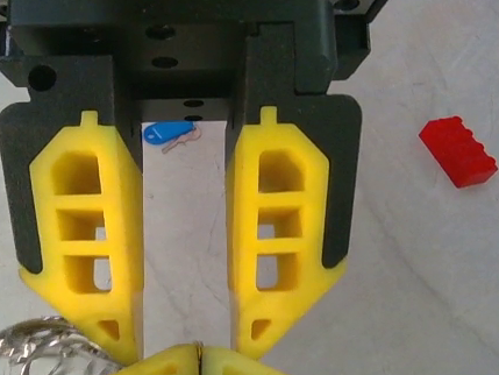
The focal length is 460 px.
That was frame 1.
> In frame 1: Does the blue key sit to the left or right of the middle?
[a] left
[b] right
a
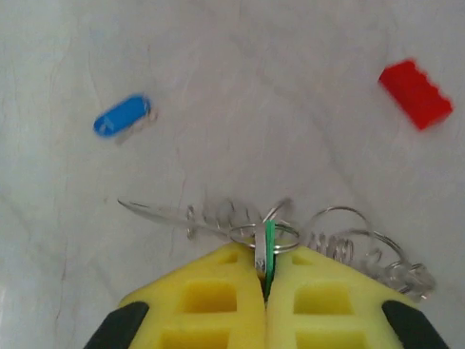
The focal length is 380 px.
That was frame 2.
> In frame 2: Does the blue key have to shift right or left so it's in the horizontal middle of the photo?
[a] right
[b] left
a
